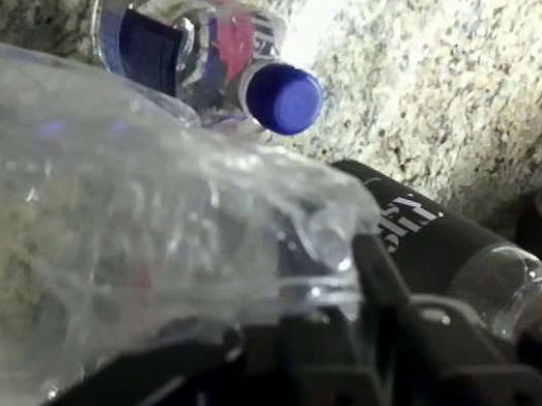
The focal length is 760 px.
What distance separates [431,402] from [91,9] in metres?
0.391

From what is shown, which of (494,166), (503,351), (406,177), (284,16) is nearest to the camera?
(503,351)

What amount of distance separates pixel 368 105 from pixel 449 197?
13.8 cm

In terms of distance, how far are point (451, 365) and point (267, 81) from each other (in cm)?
23.6

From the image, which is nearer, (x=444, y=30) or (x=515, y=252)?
(x=515, y=252)

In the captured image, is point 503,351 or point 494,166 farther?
point 494,166

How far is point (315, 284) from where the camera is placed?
0.482ft

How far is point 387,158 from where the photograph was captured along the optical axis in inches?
24.78

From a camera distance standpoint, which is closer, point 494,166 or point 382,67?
point 382,67

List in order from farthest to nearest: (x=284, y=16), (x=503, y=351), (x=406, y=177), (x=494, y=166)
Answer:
(x=494, y=166) > (x=406, y=177) > (x=284, y=16) > (x=503, y=351)

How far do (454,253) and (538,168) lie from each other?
0.922 ft

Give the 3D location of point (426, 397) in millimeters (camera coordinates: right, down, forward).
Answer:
(24, 30, 120)

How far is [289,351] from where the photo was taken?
4.60 inches

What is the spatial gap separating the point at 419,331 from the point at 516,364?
17 mm

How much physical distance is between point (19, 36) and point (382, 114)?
292 millimetres

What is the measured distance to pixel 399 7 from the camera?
57.8cm

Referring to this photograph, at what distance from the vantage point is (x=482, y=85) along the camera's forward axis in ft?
2.141

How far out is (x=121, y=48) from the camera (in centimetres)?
42.1

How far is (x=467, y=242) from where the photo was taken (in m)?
0.495

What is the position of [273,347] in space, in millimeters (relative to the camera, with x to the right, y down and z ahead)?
(0, 24, 125)

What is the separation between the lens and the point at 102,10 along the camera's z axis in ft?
1.483

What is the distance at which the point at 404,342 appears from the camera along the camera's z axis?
5.14 inches

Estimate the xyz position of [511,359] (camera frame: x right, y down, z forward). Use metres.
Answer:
(0.035, 0.023, 0.116)
